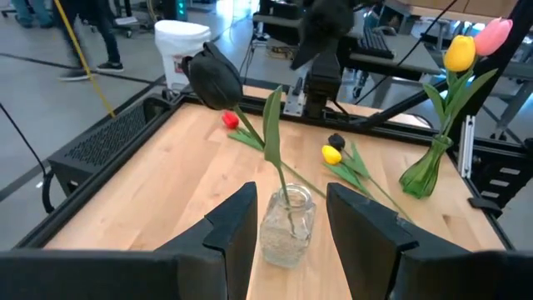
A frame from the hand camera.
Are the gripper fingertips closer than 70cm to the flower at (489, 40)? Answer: yes
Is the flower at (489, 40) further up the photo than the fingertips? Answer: yes
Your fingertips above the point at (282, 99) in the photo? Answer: no
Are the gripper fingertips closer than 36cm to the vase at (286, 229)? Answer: yes
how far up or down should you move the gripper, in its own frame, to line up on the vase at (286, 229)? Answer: down by 15.6cm
